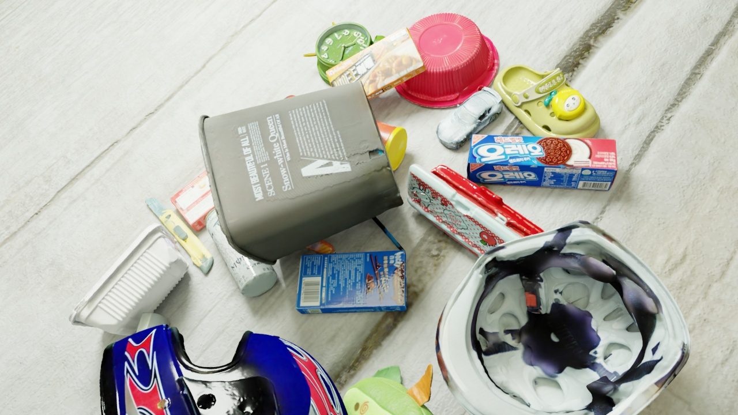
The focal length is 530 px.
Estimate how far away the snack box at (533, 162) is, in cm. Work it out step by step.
Edge pixels: (468, 159), (617, 165)
Physical size ≈ 22.1 cm
Size in the image = √((617 − 468)² + (165 − 159)²) = 149 px
Distance from the camera = focal length × physical size ÷ size in the image = 530 × 22.1 ÷ 149 = 78.6 cm
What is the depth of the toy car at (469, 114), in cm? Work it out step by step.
Edge pixels: (439, 141), (499, 94)
Physical size ≈ 12.3 cm
Size in the image = √((499 − 439)² + (141 − 94)²) = 76 px
Distance from the camera = focal length × physical size ÷ size in the image = 530 × 12.3 ÷ 76 = 85.8 cm
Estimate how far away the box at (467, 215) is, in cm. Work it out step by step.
Edge pixels: (410, 166), (512, 240)
Physical size ≈ 17.7 cm
Size in the image = √((512 − 410)² + (240 − 166)²) = 126 px
Distance from the camera = focal length × physical size ÷ size in the image = 530 × 17.7 ÷ 126 = 74.5 cm
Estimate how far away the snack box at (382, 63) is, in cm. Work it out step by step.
Edge pixels: (331, 86), (414, 42)
Physical size ≈ 15.4 cm
Size in the image = √((414 − 331)² + (86 − 42)²) = 94 px
Distance from the camera = focal length × physical size ÷ size in the image = 530 × 15.4 ÷ 94 = 86.8 cm
